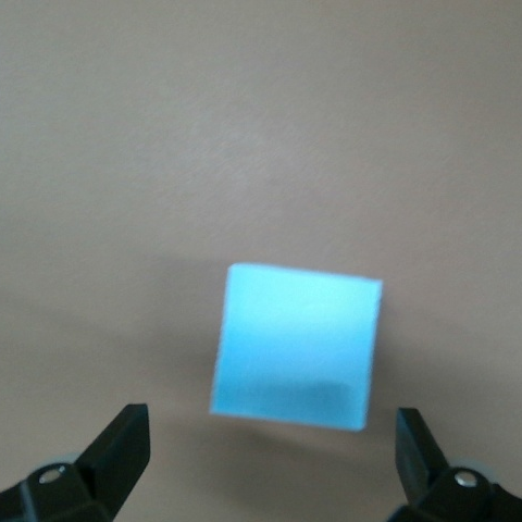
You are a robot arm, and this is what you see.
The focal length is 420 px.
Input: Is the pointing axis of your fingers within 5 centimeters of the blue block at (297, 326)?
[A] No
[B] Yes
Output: B
